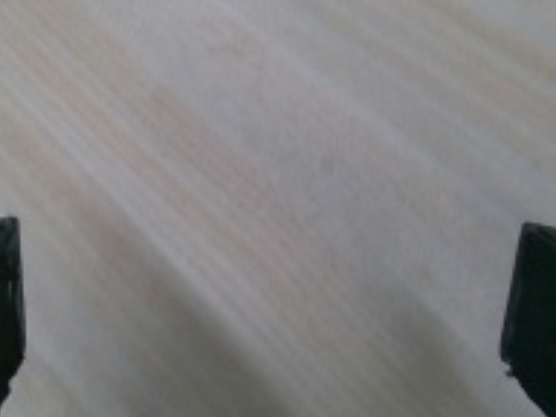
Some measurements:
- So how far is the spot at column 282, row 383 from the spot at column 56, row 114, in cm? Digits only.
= 7.6
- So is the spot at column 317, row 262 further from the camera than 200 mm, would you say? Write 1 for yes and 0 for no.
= 0
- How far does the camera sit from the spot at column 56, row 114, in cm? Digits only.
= 13.6
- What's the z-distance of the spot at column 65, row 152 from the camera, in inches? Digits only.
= 5.3
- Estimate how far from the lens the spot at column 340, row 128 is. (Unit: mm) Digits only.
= 137
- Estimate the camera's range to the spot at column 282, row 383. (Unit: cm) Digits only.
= 12.2
